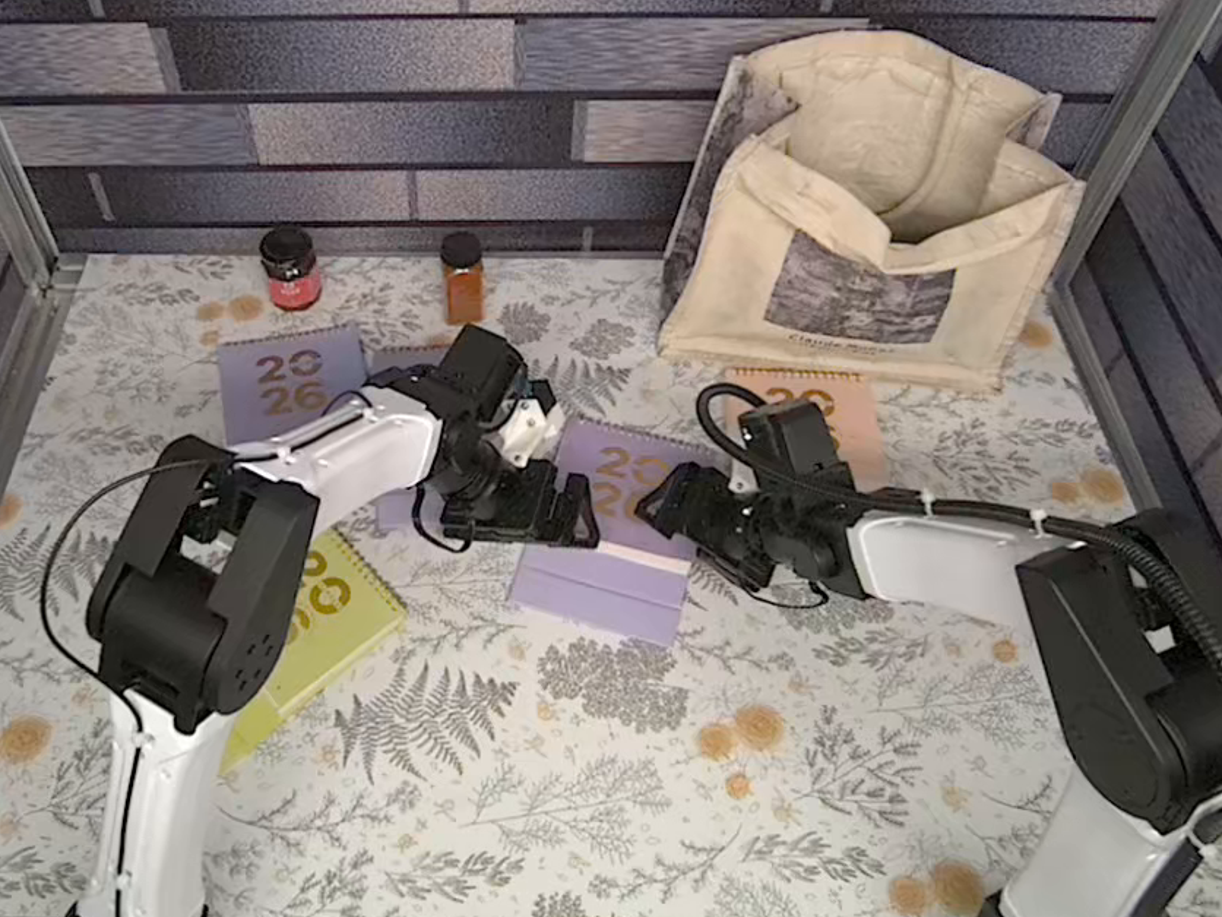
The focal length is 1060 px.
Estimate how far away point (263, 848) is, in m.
0.83
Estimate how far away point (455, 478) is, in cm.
84.5
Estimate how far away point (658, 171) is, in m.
1.19
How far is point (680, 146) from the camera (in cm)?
115.8
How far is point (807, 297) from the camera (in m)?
1.04
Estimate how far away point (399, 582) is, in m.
0.97
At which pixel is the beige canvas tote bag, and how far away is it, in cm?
(893, 205), 112.2 cm
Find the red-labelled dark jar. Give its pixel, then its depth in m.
(291, 269), 1.130 m
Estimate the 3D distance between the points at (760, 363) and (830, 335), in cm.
8.1
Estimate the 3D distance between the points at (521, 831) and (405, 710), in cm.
13.7
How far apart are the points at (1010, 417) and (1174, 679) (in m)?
0.65
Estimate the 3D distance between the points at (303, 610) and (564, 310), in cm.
44.8
